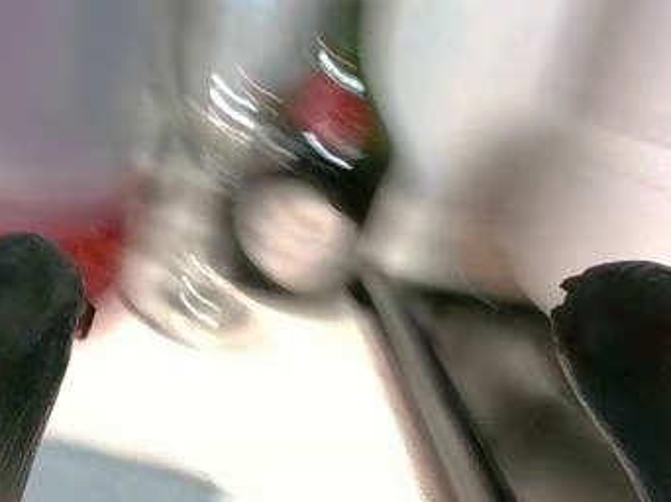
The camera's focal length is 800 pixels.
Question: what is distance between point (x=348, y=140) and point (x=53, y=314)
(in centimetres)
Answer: 33.6 centimeters

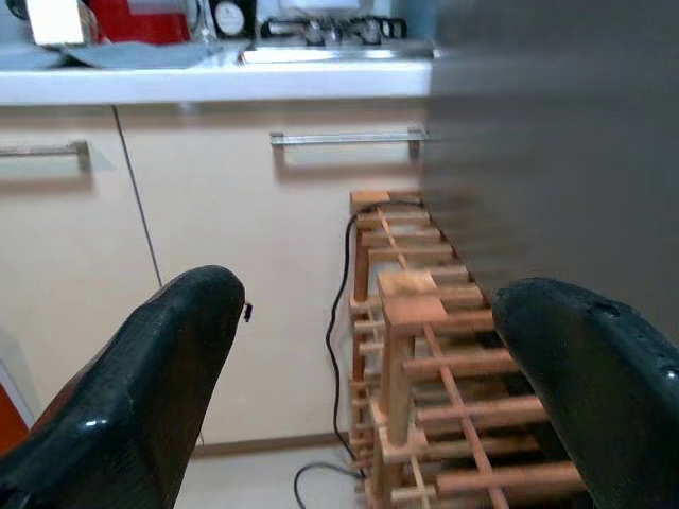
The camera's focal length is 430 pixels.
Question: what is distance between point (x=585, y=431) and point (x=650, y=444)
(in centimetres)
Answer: 1.5 centimeters

